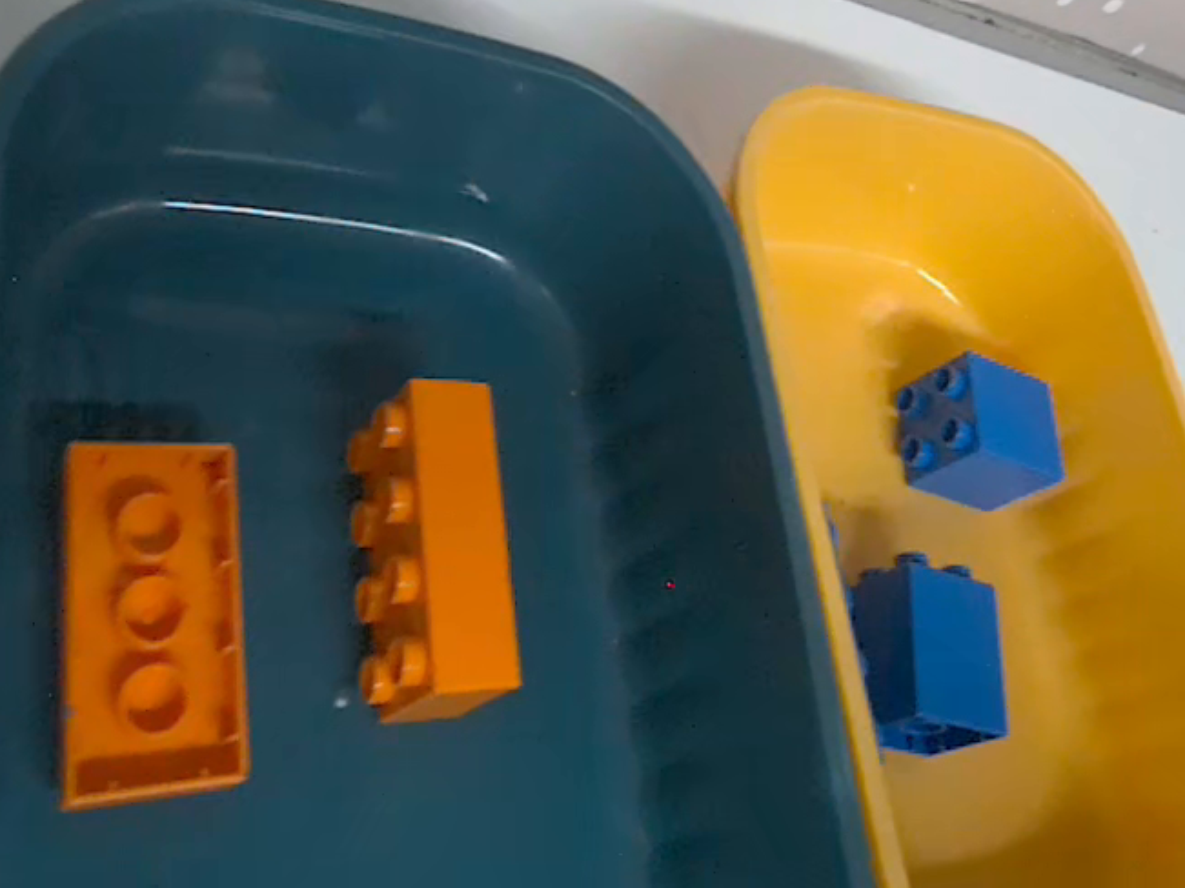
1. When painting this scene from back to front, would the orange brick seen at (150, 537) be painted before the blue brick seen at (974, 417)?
no
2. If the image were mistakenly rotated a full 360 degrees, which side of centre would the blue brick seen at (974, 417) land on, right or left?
right
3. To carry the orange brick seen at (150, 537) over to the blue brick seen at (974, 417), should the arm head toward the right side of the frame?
yes
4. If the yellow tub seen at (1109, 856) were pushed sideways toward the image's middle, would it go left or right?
left
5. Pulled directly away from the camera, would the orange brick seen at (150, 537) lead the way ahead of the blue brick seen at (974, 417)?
no
